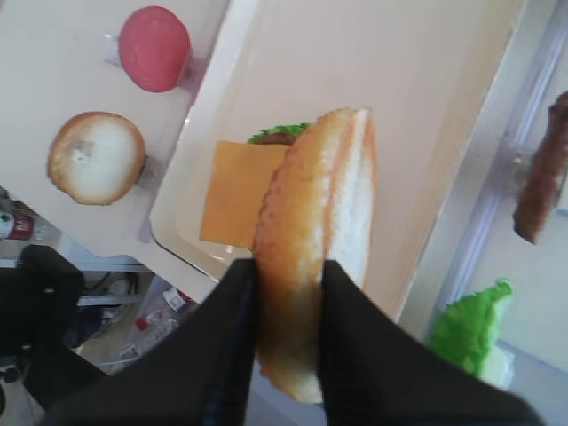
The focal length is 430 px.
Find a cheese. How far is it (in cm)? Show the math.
Position in the image: (243, 166)
Edge pixels: (233, 245), (252, 144)
Span in pixels = sqrt((252 - 233)^2 + (245 - 144)^2) = 103 px
Actual span ≈ 8.4 cm
Distance from the camera = focal length * actual span / span in pixels = 430 * 8.4 / 103 = 35.1 cm
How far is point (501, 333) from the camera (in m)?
0.293
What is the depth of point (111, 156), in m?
0.437
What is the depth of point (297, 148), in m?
0.124
